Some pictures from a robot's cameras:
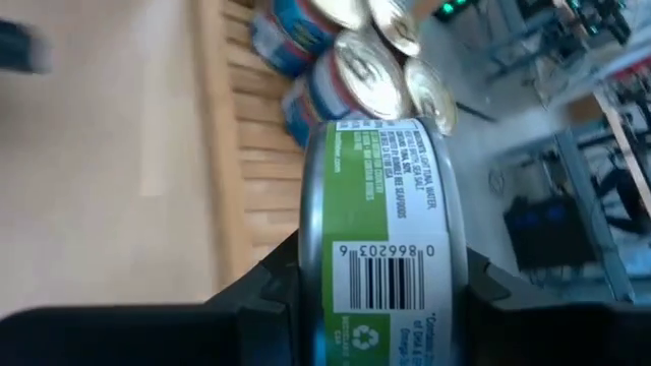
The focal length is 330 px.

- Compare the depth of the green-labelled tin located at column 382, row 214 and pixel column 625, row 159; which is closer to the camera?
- the green-labelled tin located at column 382, row 214
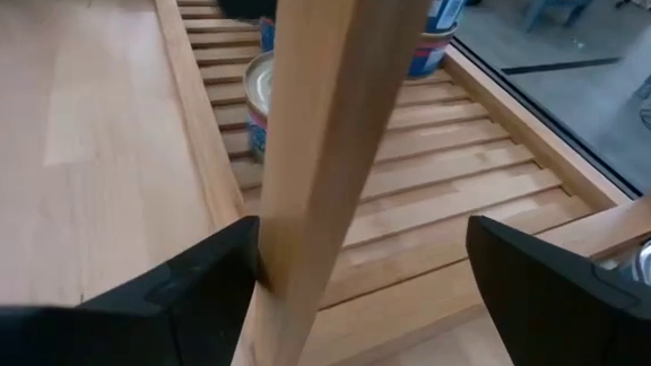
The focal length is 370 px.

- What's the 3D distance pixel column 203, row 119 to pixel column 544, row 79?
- 240.0 cm
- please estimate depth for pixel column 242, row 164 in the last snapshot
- 22.7 cm
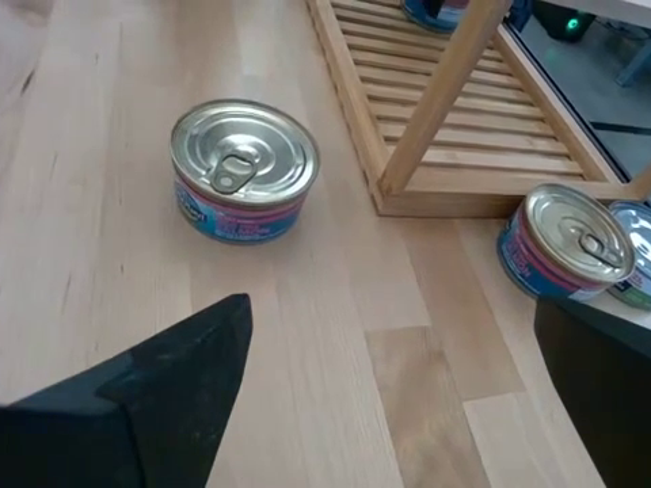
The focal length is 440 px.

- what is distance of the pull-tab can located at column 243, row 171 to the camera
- 24.9 cm
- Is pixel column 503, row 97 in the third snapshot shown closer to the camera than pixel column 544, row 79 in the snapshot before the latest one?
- yes
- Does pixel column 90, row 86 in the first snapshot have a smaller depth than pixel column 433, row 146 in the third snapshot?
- yes
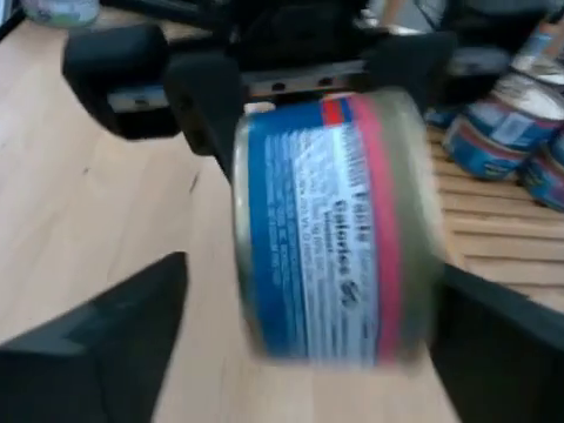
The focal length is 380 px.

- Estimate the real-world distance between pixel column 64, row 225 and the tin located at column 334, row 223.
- 24.8 cm
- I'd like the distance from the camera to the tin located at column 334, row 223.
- 8.9 cm
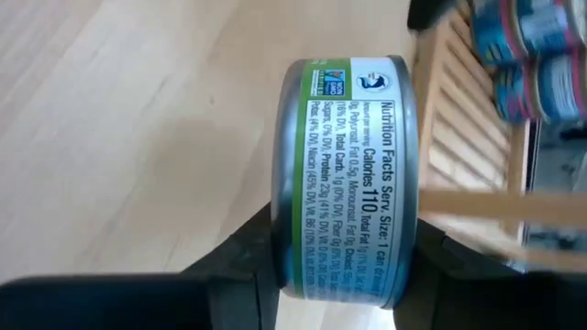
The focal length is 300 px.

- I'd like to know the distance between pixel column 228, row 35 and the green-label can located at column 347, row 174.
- 12.4 cm
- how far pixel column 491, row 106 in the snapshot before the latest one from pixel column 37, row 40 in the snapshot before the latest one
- 49.0 cm
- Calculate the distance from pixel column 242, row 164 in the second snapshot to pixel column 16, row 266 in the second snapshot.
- 11.9 cm
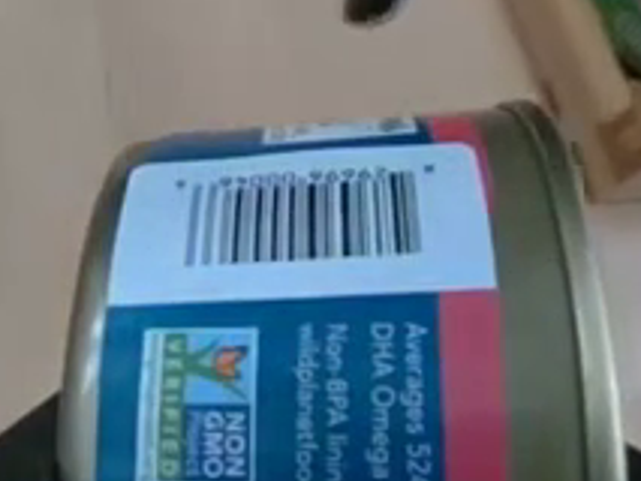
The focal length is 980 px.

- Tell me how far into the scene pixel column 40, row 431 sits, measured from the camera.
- 8.7 cm
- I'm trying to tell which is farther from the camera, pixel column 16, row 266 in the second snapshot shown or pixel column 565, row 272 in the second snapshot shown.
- pixel column 16, row 266 in the second snapshot shown
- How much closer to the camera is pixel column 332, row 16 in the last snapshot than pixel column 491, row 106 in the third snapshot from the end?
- 8.4 cm
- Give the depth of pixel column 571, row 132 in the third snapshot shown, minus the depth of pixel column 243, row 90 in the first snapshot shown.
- 13.1 cm
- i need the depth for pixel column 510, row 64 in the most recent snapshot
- 34.0 cm
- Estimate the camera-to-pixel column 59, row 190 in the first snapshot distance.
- 19.1 cm
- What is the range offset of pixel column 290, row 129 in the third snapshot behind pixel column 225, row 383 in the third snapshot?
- 18.6 cm
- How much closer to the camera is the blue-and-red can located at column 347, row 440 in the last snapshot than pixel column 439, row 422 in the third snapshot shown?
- 14.3 cm
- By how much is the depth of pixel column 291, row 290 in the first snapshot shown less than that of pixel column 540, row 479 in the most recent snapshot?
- 2.2 cm
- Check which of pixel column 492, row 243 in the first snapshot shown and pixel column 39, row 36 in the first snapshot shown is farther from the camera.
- pixel column 492, row 243 in the first snapshot shown
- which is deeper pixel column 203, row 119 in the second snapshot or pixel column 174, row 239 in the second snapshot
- pixel column 203, row 119 in the second snapshot
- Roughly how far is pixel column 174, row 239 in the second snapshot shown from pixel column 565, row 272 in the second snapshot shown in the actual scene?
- 17.2 cm
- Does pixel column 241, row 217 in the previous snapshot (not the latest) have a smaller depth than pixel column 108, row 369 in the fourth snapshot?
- no
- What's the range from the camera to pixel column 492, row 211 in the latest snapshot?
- 9.7 cm
